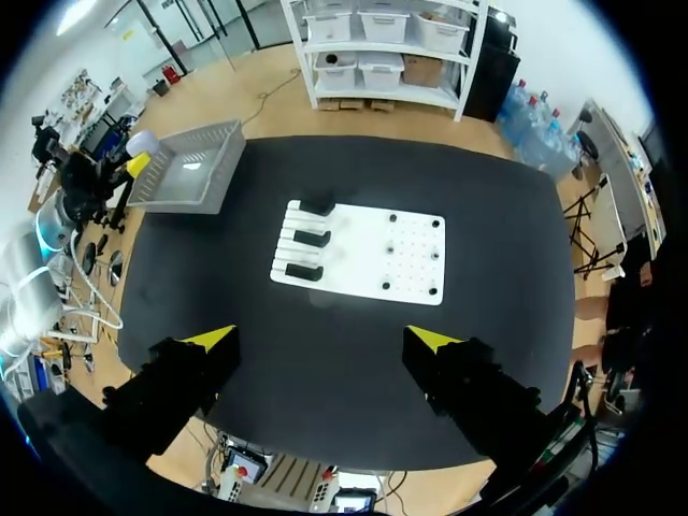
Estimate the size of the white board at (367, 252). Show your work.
True size ≈ 29.5 cm
Edge pixels: (278, 241), (444, 262)
Size in the image = sqrt((444 - 278)^2 + (262 - 241)^2) = 167 px
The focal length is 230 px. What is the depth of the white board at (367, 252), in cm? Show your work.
Depth = focal length * true size / size in the image = 230 * 29.5 / 167 = 40.6 cm
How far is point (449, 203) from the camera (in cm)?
39.0
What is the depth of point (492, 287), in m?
0.33
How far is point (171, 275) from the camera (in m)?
0.43
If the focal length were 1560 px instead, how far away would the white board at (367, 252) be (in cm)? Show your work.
Depth = focal length * true size / size in the image = 1560 * 29.5 / 167 = 275.6 cm
